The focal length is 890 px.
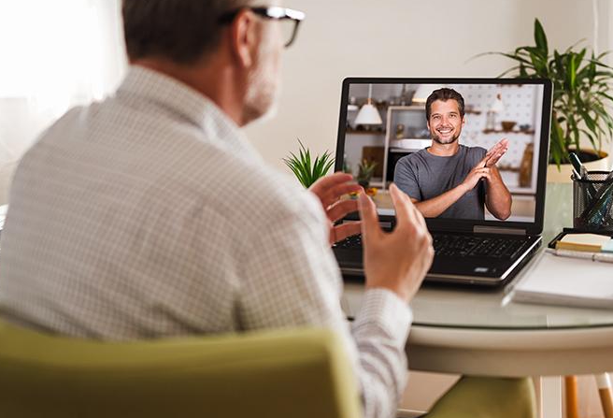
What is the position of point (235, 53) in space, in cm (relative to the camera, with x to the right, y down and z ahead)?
(-8, -19, 107)

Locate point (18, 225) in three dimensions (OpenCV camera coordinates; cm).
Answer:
(-33, 2, 104)

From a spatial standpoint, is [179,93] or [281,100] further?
[281,100]

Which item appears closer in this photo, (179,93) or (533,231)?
(179,93)

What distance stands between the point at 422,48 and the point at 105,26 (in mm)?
1033

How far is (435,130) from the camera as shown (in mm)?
1650

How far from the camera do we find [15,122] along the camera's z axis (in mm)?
2900

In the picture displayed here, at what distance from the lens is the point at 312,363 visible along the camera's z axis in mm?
785

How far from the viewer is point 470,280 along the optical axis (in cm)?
131

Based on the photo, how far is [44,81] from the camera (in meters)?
2.87

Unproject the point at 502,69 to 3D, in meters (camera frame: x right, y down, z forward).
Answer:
(0.63, -0.44, 2.82)

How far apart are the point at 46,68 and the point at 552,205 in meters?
1.72

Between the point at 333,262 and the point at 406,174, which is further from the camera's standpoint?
the point at 406,174

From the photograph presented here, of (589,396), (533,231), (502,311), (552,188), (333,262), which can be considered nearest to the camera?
(333,262)

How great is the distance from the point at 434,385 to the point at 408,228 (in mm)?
1573

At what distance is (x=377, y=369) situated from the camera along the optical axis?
1.04 metres

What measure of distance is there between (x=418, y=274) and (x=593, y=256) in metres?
0.38

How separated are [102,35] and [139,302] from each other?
2.16 m

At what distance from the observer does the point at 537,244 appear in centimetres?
152

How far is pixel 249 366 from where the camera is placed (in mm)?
786

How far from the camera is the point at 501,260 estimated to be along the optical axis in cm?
138

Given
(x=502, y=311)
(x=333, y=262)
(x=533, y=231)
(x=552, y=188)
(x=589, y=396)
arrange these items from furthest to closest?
(x=589, y=396)
(x=552, y=188)
(x=533, y=231)
(x=502, y=311)
(x=333, y=262)

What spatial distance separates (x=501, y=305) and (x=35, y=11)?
6.94 ft
